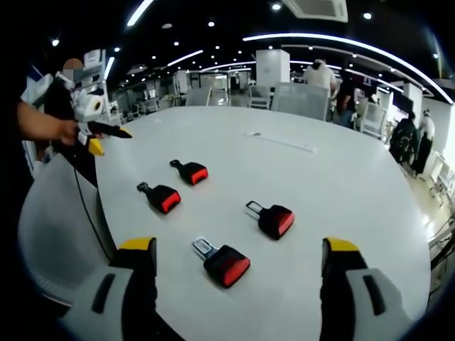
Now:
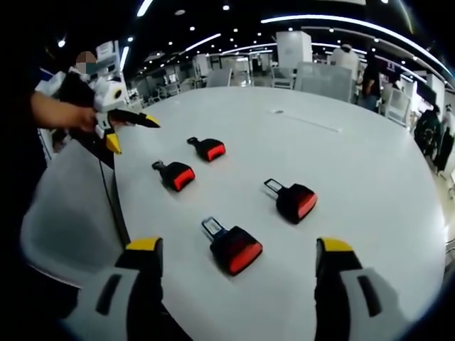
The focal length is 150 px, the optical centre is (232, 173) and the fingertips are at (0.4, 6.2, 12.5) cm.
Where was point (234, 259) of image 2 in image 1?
[226, 274]
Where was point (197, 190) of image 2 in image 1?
[183, 212]
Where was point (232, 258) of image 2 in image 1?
[224, 272]
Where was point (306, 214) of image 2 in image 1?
[286, 231]
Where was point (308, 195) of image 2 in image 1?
[287, 214]
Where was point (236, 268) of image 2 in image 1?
[228, 281]
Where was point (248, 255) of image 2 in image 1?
[238, 269]
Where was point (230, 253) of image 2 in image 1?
[222, 269]
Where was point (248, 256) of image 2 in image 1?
[238, 270]
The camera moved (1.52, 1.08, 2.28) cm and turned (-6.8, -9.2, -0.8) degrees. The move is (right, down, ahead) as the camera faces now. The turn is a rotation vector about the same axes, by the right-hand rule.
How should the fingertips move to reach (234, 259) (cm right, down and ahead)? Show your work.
In image 1: (226, 274)
Lens distortion: too large to triangulate
Depth by eye ≈ 13.9 cm
Right of the camera ≈ 0.2 cm
Down from the camera ≈ 9.0 cm
Offset = (right, down, depth) - fingertips = (0.2, 9.0, 13.9) - (0.4, 6.2, 12.5) = (-0.2, 2.8, 1.4) cm
Would closing now pinch that exact spot? no
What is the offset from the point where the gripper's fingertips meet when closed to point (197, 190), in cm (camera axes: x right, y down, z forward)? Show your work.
In image 1: (183, 212)
Lens distortion: too large to triangulate
Depth by eye ≈ 26.8 cm
Right of the camera = (x - centre x) × depth / focal length = (197 - 232) × 26.8 / 150 = -6.3 cm
Down from the camera = (y - centre y) × depth / focal length = (190 - 173) × 26.8 / 150 = 3.0 cm
Offset = (right, down, depth) - fingertips = (-6.3, 3.0, 26.8) - (0.4, 6.2, 12.5) = (-6.7, -3.2, 14.3) cm
Would closing now pinch that exact spot? no
